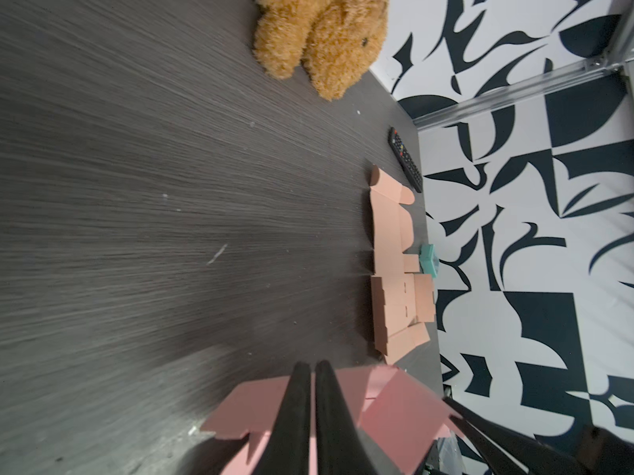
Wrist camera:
[request] Which one is closer to the lens, pixel x=72, y=414 or pixel x=574, y=424, in this image?
[reply] Pixel x=72, y=414
[request] how far away is pixel x=177, y=373 from the camera in this shot
Measure in millimetres.
[reply] 183 millimeters
[request] Given pixel x=142, y=290 and pixel x=490, y=188, return the one closer to the camera.
[reply] Pixel x=142, y=290
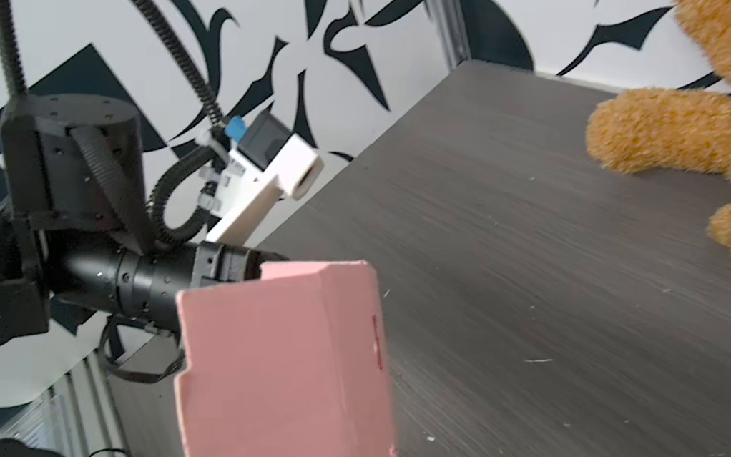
[request] Which one is closer to the lens, pixel x=494, y=42 or pixel x=589, y=104, in this image?
[reply] Pixel x=589, y=104
[request] how far away is pixel x=437, y=286 from the camera in this shot
Measure in millimetres.
[reply] 524 millimeters
[request] Given pixel x=46, y=137 and pixel x=713, y=340, return the one closer to the camera.
[reply] Pixel x=46, y=137
